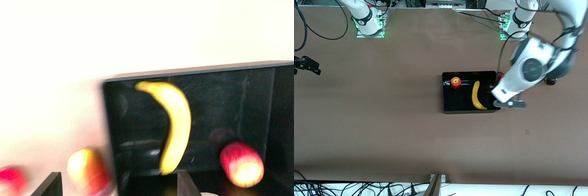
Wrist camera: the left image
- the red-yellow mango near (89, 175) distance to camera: 37.2 cm
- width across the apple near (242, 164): 6.9 cm
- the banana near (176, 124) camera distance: 35.6 cm
